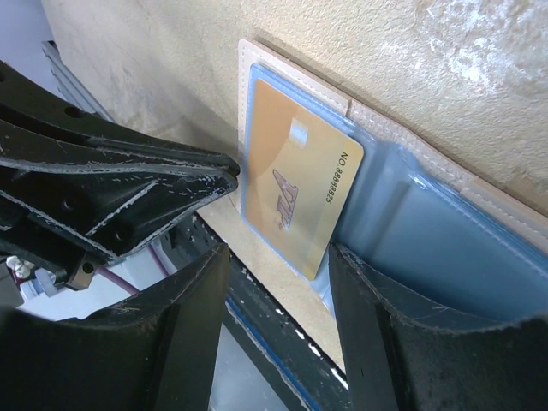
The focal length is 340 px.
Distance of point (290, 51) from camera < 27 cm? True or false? True.
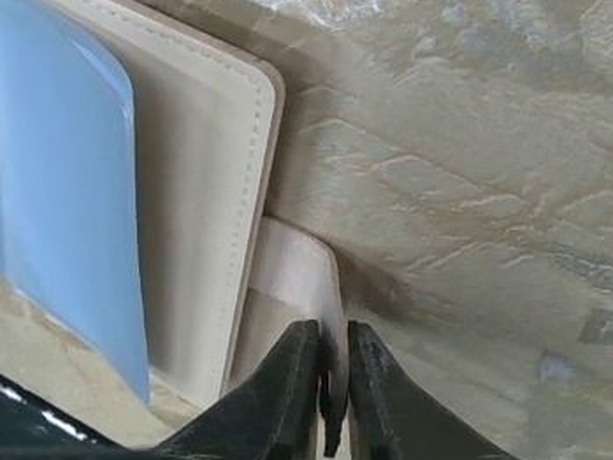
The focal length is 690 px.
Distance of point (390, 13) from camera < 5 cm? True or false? False.
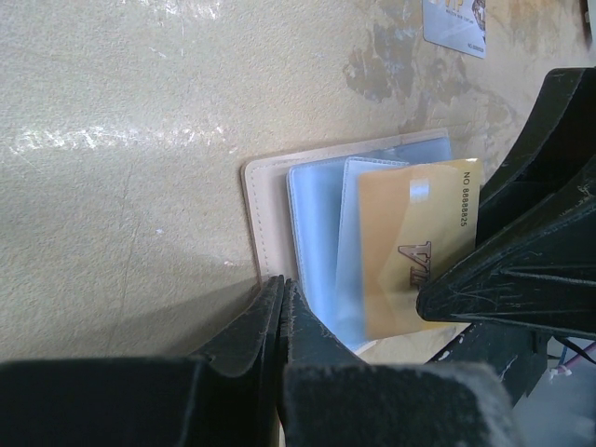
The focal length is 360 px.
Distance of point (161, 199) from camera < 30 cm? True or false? True.
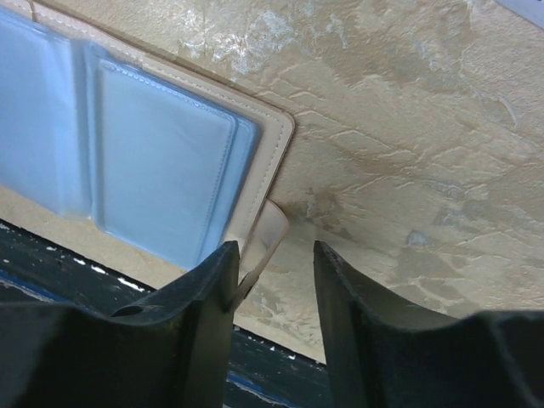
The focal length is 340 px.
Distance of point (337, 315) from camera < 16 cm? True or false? True.
